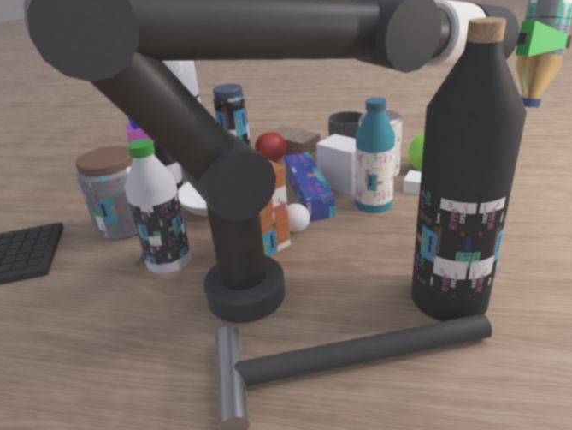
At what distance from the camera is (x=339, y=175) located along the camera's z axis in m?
0.763

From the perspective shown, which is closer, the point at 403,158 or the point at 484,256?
the point at 484,256

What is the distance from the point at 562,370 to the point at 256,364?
0.298m

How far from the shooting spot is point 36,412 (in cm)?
44.5

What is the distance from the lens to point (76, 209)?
79.6 cm

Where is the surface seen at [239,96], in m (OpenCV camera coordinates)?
(-0.088, -0.225, 0.841)

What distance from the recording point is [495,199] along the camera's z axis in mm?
419

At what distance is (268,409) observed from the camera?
428 mm

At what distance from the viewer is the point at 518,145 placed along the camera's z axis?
40.4 cm

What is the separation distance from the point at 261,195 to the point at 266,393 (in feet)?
0.640

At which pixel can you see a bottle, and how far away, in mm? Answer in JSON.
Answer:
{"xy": [156, 211], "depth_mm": 569}

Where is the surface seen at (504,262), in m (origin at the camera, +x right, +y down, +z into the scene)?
(0.286, 0.062, 0.583)

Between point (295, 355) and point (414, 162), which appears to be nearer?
point (295, 355)

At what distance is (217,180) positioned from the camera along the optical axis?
427 mm

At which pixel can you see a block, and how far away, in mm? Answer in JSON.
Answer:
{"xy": [412, 182], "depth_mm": 744}

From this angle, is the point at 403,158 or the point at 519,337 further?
the point at 403,158

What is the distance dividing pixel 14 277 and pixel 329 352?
45.6 centimetres

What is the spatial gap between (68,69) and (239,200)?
190mm

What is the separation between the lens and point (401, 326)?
50.3 cm
